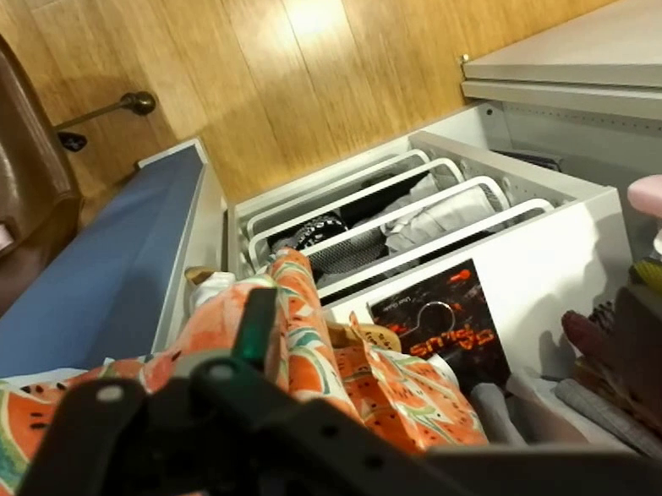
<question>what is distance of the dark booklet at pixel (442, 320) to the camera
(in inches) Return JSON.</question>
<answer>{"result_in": 30.7}</answer>
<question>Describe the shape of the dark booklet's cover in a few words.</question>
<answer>Flat and rectangular</answer>
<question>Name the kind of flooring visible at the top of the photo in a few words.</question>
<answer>Light brown wooden floor</answer>
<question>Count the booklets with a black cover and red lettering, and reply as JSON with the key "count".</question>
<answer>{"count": 1}</answer>
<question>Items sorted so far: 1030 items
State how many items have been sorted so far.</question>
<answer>So far, 1030 items have been sorted.</answer>
